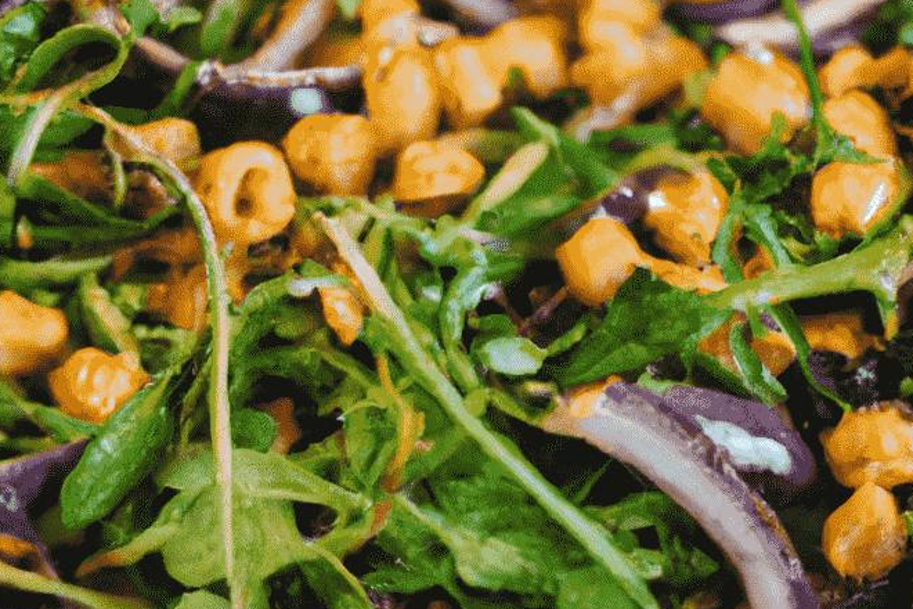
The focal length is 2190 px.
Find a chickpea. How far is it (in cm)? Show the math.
Location: (401, 96)
Edges: (400, 46), (401, 147)
Size in pixels = sqrt((401 - 400)**2 + (147 - 46)**2) = 101 px
Real size ~ 1.3 cm
Distance = focal length * real size / size in pixels = 2190 * 1.3 / 101 = 28.2 cm
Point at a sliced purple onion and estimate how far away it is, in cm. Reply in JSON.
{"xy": [733, 534], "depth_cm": 25.7}
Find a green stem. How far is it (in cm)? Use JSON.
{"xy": [491, 436], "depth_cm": 25.5}
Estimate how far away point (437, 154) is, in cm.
28.5
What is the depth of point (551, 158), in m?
0.290
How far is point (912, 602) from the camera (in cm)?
26.4
